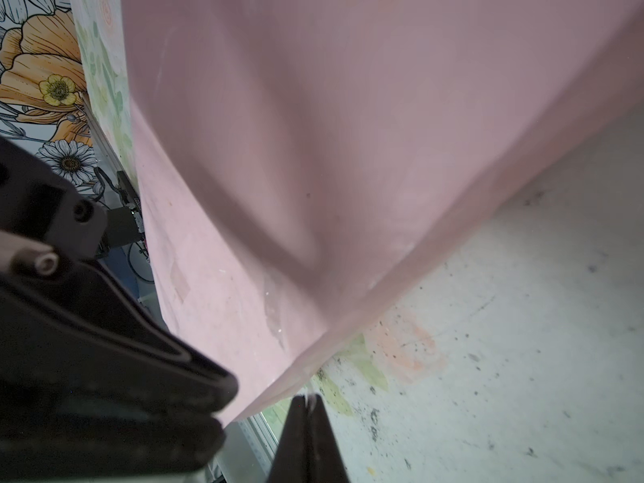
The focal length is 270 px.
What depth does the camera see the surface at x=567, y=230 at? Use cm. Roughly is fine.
9 cm
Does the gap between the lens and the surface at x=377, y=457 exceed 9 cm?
yes
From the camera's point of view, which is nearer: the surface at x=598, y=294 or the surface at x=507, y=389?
the surface at x=598, y=294
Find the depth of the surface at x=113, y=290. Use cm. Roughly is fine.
8 cm
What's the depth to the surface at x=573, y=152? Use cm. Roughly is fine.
9 cm
